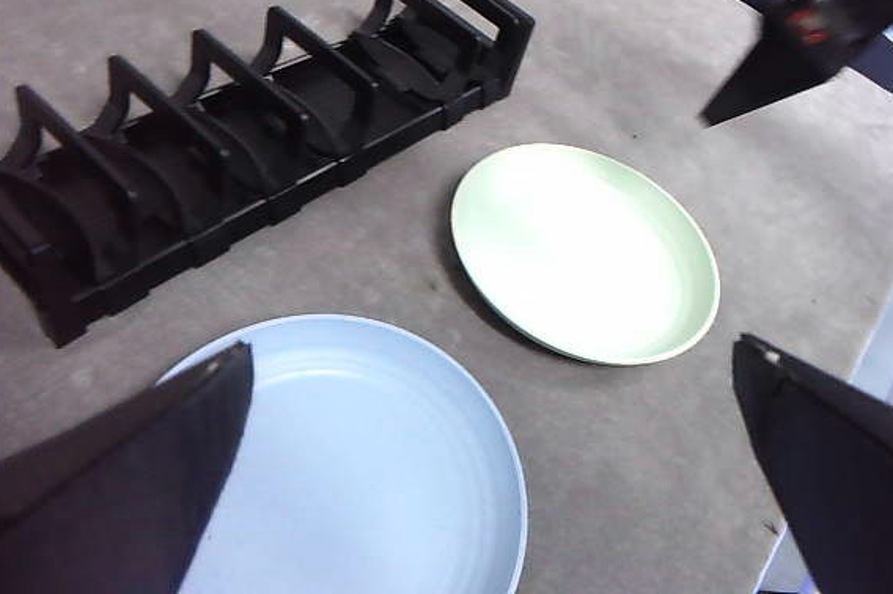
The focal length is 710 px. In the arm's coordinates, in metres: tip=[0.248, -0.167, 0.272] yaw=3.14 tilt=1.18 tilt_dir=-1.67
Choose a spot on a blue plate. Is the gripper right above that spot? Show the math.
Blue plate: at (357, 461)
Where the gripper would land: below the image
Gap right in the image ≈ -0.014 m
Gap up in the image ≈ 0.107 m
Image right, in the arm's axes = (cos(yaw), sin(yaw)) = (cos(3.14), sin(3.14)) = (-1.000, 0.002)
Image up, in the arm's axes = (-sin(yaw), cos(yaw)) = (-0.002, -1.000)
Move = gap right × image right + gap up × image up = -0.014 × (-1.000, 0.002) + 0.107 × (-0.002, -1.000) = (0.014, -0.107) m
New position = tip + move = (0.248, -0.167) + (0.014, -0.107) = (0.262, -0.274) m
Length of the move = √(0.014² + (-0.107)²) = 0.108 m
Lined up (within 0.02 m)? 0.108 ≥ 0.02, so no
